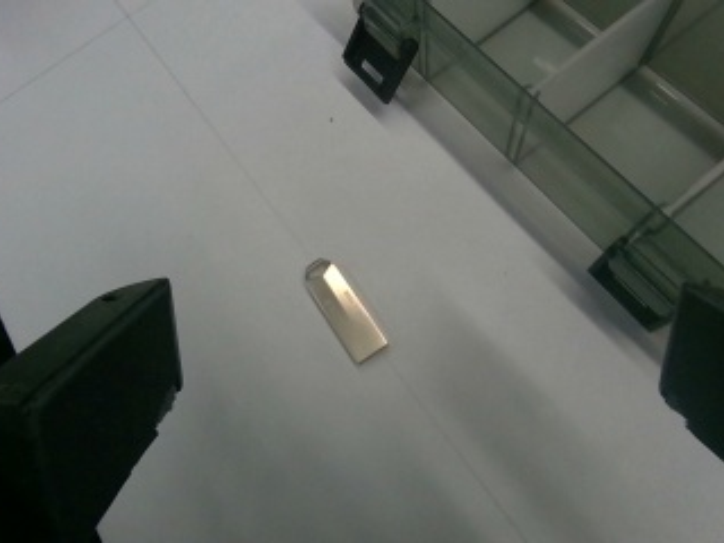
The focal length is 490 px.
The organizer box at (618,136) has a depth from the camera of 0.172 m.
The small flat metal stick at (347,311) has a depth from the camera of 0.169 m.
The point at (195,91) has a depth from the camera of 0.206 m.
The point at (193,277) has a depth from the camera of 0.182 m.
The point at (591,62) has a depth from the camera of 0.146 m.
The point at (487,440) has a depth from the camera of 0.151 m.
